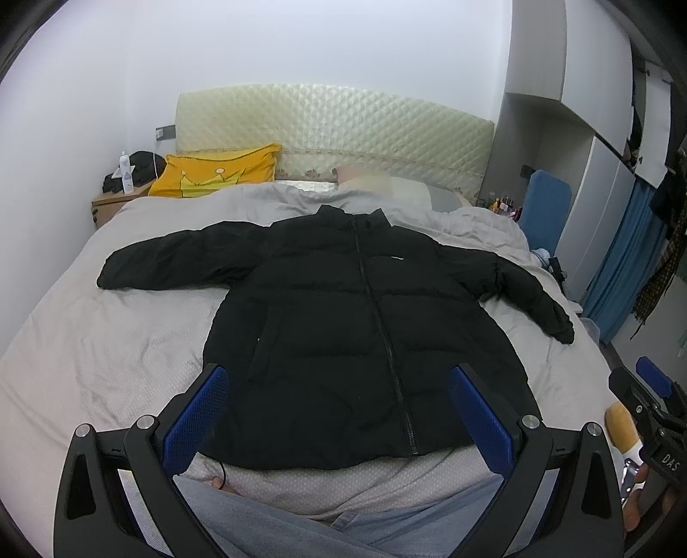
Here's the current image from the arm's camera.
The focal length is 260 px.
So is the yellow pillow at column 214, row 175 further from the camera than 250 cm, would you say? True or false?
False
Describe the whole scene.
A black padded jacket is spread out on a bed with a pale cover, with its sleeves out to the sides. Behind it are a yellow pillow and a cream quilted headboard, with a small bedside table on the left and cabinets and a blue curtain on the right. Black grippers with blue pads are in the foreground, and someone's legs in light blue trousers are at the bottom.
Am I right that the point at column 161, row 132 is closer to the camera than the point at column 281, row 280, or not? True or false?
False
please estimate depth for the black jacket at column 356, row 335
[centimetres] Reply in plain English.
The z-distance from the camera to the black jacket at column 356, row 335 is 44.7 cm.
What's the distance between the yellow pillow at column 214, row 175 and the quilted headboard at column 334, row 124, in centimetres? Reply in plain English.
The yellow pillow at column 214, row 175 and the quilted headboard at column 334, row 124 sit about 65.3 cm from each other.
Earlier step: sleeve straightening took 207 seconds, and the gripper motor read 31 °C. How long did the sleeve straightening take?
207 seconds
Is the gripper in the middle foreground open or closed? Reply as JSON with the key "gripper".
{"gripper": "open"}
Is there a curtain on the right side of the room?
Yes, there is.
